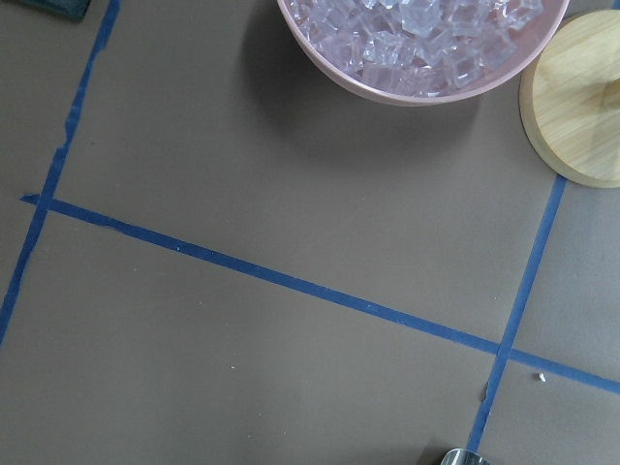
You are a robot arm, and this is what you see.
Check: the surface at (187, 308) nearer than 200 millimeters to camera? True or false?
False
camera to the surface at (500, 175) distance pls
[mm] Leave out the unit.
382
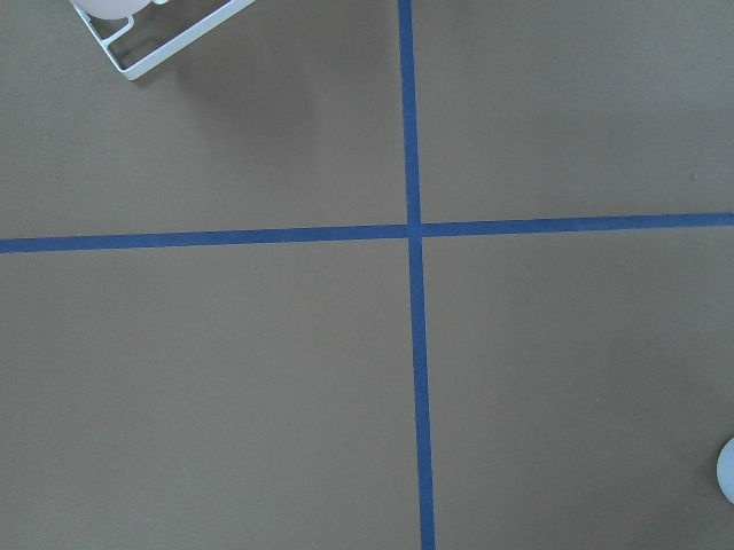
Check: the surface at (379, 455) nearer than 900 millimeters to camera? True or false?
True
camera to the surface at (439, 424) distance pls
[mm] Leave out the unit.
383
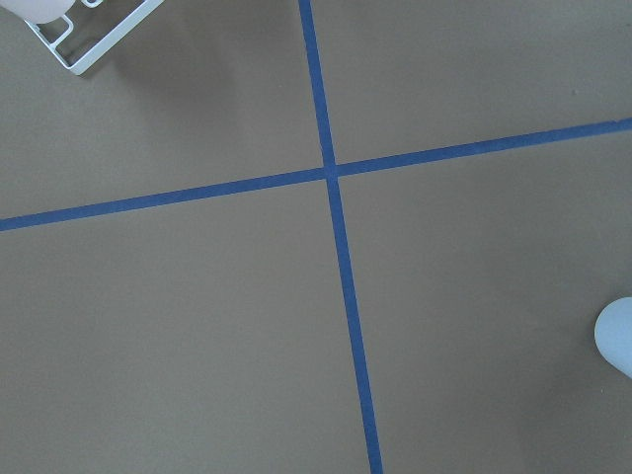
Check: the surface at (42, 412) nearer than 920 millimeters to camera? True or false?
True
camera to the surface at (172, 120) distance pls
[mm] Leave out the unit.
394
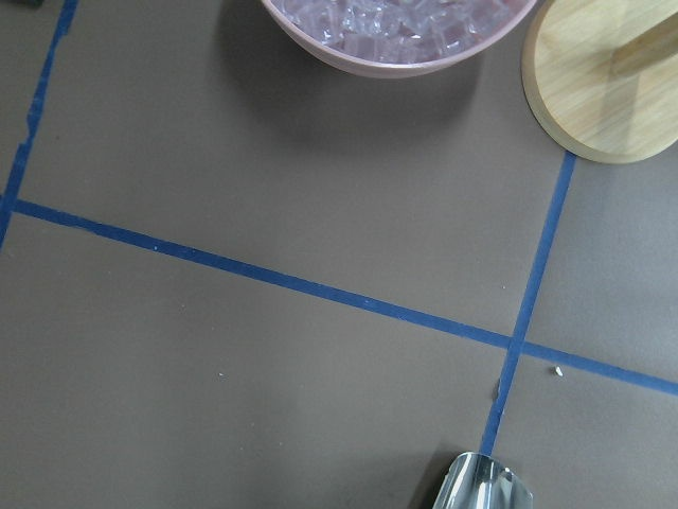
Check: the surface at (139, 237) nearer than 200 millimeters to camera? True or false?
False
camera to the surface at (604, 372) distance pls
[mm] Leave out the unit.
389
